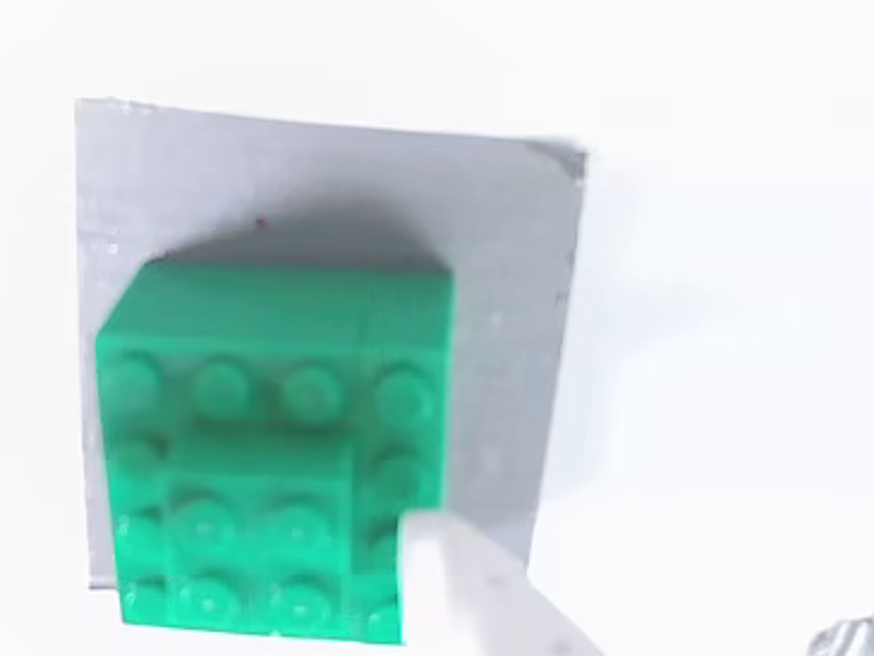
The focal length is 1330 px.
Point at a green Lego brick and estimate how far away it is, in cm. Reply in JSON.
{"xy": [271, 398], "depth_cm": 11.5}
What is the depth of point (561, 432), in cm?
13.4
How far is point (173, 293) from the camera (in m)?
0.125
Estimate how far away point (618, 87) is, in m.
0.119
